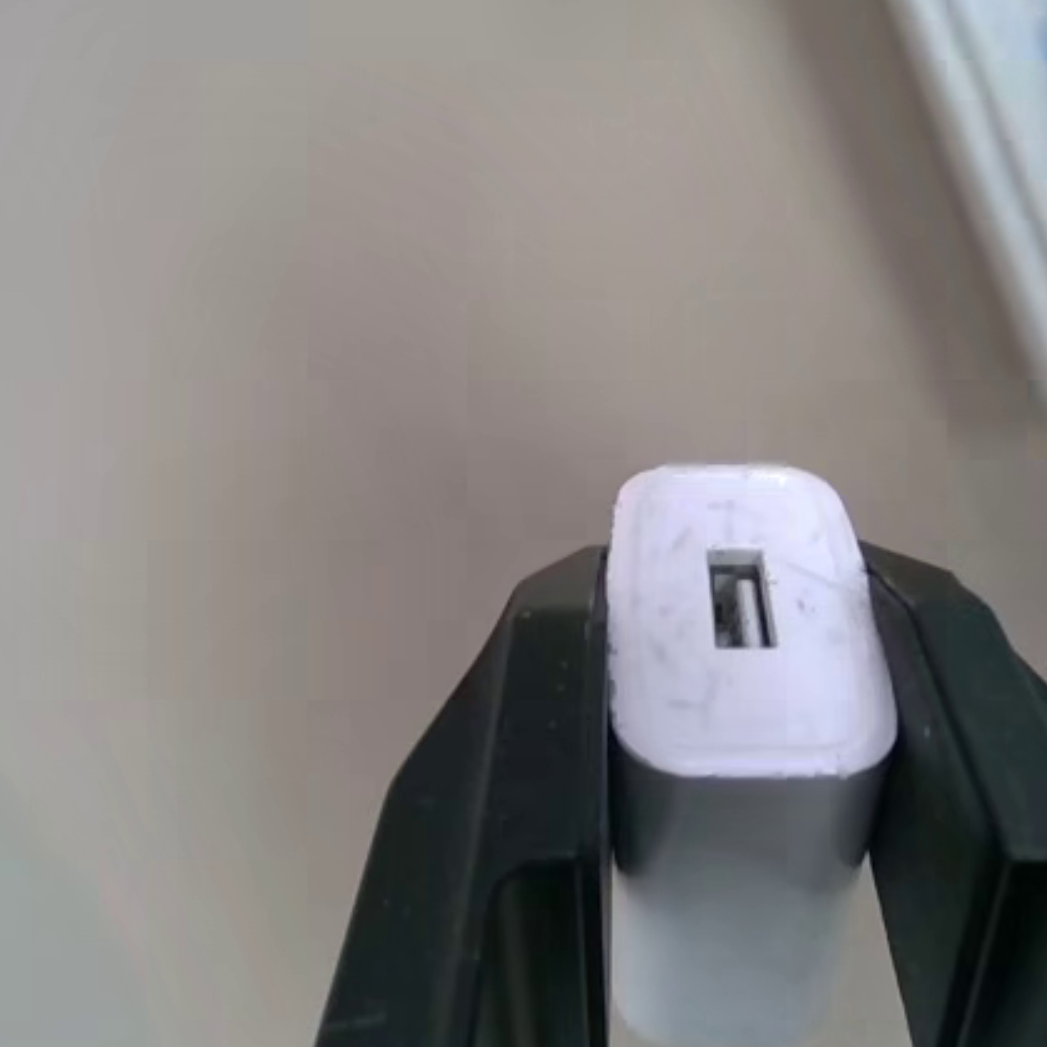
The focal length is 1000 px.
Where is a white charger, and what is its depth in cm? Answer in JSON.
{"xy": [753, 693], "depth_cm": 7.3}
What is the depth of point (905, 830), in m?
0.070
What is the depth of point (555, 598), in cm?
7.9
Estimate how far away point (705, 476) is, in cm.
9.1
